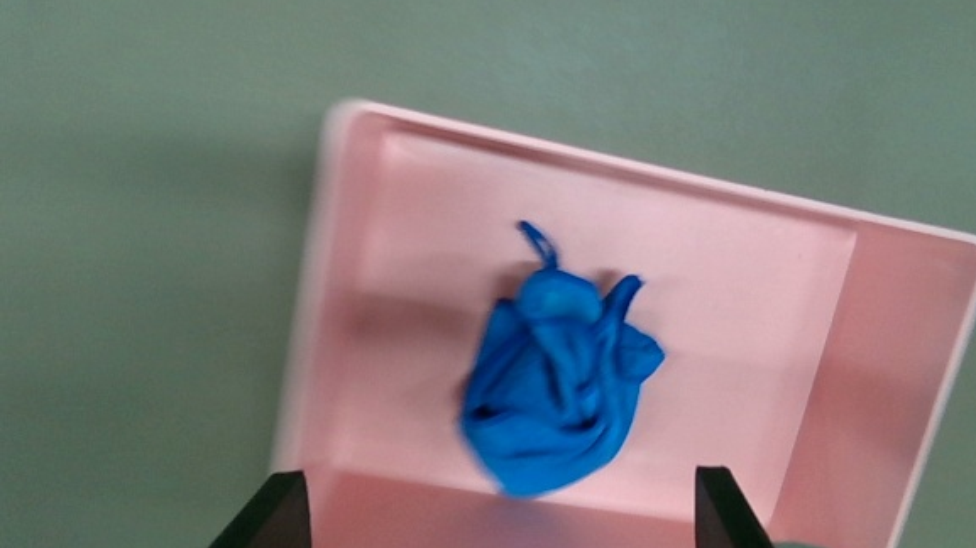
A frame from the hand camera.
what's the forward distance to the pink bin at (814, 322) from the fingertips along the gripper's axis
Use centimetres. 25
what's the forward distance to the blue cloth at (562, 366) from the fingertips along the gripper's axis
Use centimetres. 19
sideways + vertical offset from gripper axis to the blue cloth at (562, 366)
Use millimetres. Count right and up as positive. [22, -31]
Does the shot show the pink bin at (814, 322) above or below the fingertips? above
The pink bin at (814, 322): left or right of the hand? right
